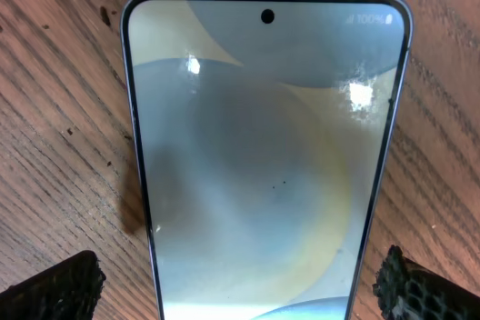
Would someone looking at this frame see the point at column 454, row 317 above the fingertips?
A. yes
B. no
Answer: B.
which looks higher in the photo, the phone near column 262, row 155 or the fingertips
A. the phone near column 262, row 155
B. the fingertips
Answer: A.
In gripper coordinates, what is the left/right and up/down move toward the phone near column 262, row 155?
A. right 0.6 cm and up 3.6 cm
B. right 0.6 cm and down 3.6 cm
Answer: A.
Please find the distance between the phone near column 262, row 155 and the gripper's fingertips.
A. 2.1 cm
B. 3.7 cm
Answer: B.
